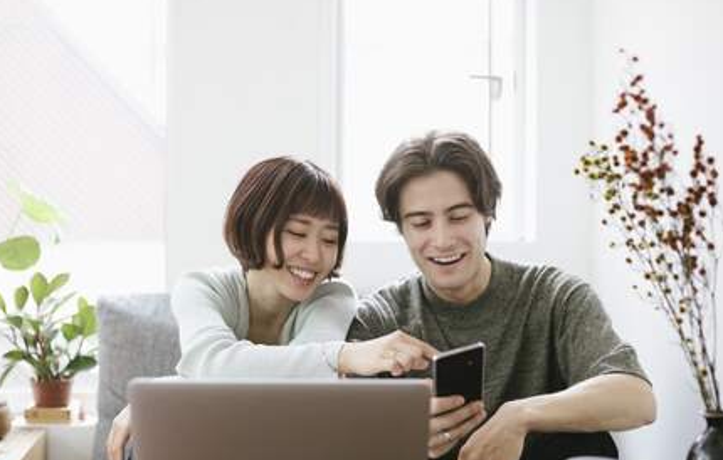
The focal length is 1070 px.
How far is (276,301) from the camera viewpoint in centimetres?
226

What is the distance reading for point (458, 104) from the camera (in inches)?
136

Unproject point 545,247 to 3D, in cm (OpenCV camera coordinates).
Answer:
(55, 5, 320)

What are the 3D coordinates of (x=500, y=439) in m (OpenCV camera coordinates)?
(0.22, 0.33, 1.70)

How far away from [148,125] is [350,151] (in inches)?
25.8

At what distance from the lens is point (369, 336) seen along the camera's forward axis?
2.22 meters

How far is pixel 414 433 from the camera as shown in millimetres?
1208

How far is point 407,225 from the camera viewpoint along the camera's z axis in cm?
221

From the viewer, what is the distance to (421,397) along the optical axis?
1.20 meters

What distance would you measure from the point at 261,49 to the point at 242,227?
1.12 metres

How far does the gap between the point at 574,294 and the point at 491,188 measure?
27 centimetres

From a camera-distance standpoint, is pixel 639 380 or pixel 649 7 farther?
pixel 649 7

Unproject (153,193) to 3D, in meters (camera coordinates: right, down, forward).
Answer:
(-0.67, -0.12, 3.42)

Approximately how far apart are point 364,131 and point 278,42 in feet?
1.35

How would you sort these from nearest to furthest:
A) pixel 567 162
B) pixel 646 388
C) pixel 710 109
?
pixel 646 388
pixel 710 109
pixel 567 162

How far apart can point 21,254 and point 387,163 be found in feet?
4.12

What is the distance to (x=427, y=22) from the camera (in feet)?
11.3

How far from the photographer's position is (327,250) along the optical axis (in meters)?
2.15

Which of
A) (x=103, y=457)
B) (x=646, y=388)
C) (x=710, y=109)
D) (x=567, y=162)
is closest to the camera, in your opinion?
(x=646, y=388)

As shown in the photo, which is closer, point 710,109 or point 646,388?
point 646,388

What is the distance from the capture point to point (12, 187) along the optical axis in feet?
10.2

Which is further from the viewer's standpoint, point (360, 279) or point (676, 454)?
point (360, 279)

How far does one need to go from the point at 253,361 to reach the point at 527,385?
1.93 feet
